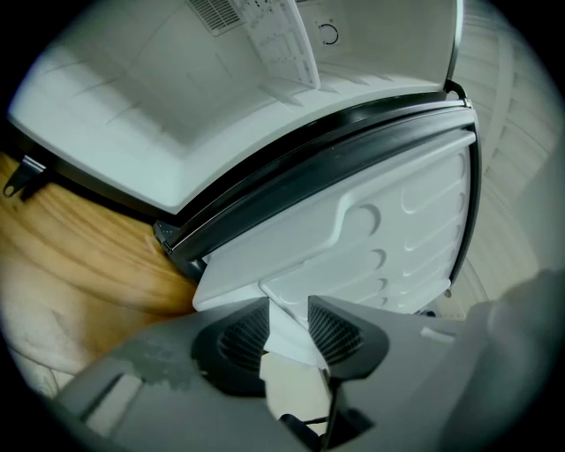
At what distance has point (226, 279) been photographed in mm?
94

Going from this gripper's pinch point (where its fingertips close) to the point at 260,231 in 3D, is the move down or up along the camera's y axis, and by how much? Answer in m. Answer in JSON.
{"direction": "up", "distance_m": 0.051}

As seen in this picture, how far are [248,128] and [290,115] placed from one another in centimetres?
4.3

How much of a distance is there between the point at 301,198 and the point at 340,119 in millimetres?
91

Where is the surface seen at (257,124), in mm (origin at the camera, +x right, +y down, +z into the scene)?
(-30, -103, 109)

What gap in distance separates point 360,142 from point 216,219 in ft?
0.423

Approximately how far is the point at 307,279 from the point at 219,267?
10.3 centimetres

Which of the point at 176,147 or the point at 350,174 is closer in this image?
the point at 350,174

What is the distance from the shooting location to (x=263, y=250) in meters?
0.087

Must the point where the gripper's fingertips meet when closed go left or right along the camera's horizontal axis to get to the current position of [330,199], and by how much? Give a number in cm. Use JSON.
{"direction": "right", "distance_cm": 2.3}

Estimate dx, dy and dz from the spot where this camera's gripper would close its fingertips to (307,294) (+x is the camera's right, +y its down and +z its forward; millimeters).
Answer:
(19, 36, 61)

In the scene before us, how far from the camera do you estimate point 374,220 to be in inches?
4.84

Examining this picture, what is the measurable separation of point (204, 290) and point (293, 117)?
0.529 ft

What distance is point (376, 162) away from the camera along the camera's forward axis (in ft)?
0.284

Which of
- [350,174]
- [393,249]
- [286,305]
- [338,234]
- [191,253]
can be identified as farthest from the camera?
[286,305]

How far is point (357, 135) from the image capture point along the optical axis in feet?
0.264

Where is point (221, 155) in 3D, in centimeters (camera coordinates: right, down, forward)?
(-6.6, -7.3, 11.5)

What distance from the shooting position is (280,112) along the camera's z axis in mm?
103

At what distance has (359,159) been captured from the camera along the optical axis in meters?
0.085

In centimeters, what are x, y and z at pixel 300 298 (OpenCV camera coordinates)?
(1.8, 9.9, 17.5)

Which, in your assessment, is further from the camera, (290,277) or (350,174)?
(290,277)

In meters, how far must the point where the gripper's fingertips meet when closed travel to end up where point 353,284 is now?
0.103

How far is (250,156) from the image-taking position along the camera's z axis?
0.113m

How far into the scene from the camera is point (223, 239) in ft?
0.372

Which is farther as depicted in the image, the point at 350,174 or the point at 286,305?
the point at 286,305

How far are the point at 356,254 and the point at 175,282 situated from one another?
23.0 centimetres

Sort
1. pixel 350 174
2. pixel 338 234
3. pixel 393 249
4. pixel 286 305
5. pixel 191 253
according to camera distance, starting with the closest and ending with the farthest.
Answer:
pixel 338 234 < pixel 350 174 < pixel 191 253 < pixel 393 249 < pixel 286 305
